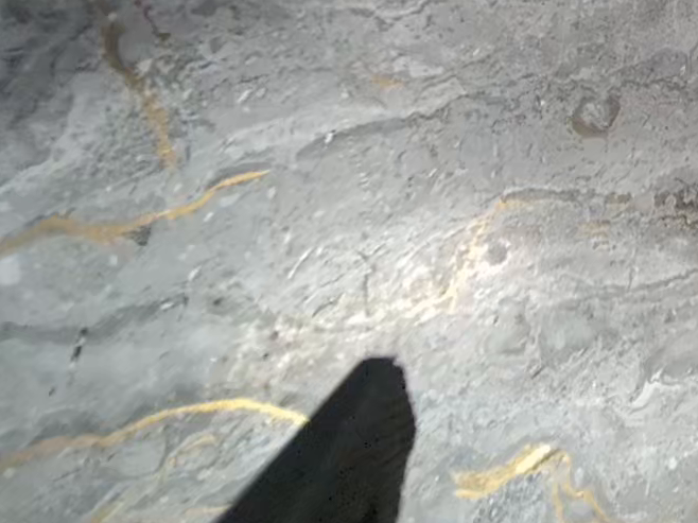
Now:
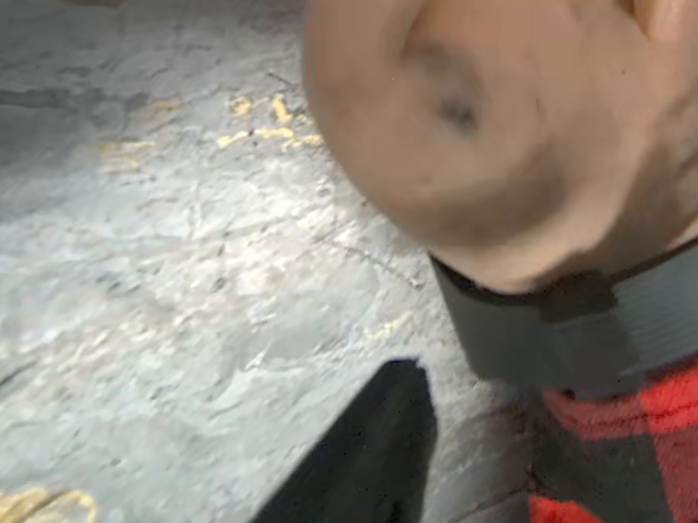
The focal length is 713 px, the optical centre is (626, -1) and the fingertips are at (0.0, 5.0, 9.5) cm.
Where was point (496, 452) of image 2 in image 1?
out of view
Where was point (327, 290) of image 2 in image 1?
[697, 330]
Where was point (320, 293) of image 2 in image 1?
[693, 332]
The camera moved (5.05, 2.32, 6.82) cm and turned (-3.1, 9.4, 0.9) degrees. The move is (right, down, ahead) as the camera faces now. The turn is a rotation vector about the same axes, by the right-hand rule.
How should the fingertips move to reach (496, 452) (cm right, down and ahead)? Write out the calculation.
Match in image 1: out of view, so can't triangulate
Depth ≈ 18.5 cm
Right of the camera ≈ -3.4 cm
Down from the camera ≈ 11.0 cm
Offset = (right, down, depth) - fingertips = (-3.4, 11.0, 18.5) - (0.0, 5.0, 9.5) = (-3.4, 6.0, 9.0) cm
If I closed now, would that point be between the fingertips? no
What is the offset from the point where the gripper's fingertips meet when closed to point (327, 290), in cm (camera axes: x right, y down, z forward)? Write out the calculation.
Match in image 1: (697, 330)
Lens distortion: small
With the camera's turn undone = (697, 330) rotated by (3.1, -9.4, -0.9) degrees = (584, 283)
Disparity in x = 584 - 327 = 257 px
Pixels from centre = 584 - 626 = -42 px
Depth = (focal length × move right - pixels from centre × move ahead) / disparity = (713 × 5.05 - (-42) × 6.82) / 257 = (3600.65 - (-286.44)) / 257 = 3887.09 / 257 = 15.1 cm
Right of the camera ≈ -6.3 cm
Down from the camera ≈ 5.8 cm
Offset = (right, down, depth) - fingertips = (-6.3, 5.8, 15.1) - (0.0, 5.0, 9.5) = (-6.3, 0.8, 5.6) cm
If I closed now, would that point be between the fingertips? no
